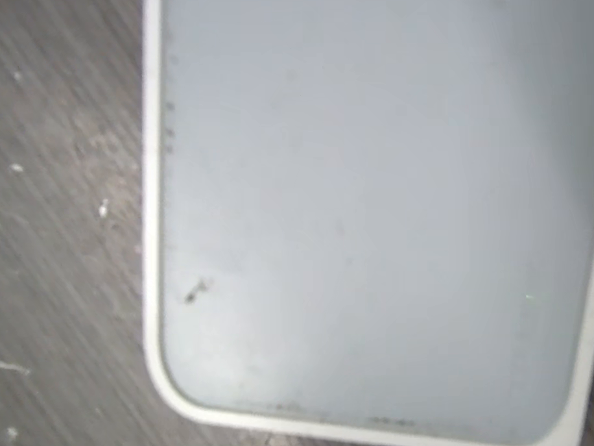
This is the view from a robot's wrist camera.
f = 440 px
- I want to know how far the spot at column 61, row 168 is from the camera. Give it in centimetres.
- 10.2 centimetres
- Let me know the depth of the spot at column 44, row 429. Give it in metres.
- 0.107 metres
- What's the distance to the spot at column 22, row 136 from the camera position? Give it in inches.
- 4.1 inches
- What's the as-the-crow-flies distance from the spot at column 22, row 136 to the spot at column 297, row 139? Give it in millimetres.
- 58 millimetres
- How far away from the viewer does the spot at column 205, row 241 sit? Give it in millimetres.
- 83 millimetres
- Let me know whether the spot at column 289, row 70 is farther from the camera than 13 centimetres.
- No
